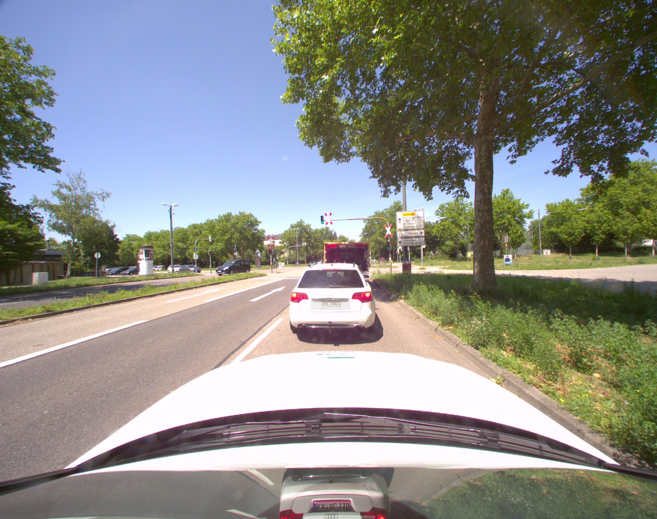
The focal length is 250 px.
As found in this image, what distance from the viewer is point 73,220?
29449 millimetres

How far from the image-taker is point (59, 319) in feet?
22.9

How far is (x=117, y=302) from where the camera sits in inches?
374

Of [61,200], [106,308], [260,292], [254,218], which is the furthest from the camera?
[254,218]

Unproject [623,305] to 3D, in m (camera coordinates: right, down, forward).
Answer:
(6.33, 1.02, 5.35)

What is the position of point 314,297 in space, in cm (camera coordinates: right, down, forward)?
(-34, 71, 448)

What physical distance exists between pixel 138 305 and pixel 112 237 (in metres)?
39.0

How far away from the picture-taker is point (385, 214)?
7086 cm

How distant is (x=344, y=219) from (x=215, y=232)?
55.5 metres

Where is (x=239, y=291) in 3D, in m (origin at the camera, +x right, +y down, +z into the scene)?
(-4.73, 1.66, 12.49)

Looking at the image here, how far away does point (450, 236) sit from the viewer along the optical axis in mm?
60664

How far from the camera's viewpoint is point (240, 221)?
221 ft

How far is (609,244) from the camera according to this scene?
5671cm

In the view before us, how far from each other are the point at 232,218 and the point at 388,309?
70.9 meters

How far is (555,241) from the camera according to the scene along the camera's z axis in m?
55.3

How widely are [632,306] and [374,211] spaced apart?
6647 centimetres

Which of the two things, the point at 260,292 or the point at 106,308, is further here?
the point at 260,292

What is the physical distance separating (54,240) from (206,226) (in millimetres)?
34458

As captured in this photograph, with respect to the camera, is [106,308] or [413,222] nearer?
[106,308]

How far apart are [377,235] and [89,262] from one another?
5310 cm

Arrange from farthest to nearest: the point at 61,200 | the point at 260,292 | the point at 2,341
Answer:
1. the point at 61,200
2. the point at 260,292
3. the point at 2,341

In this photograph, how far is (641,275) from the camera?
1349cm

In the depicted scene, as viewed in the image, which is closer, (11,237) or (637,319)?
(637,319)
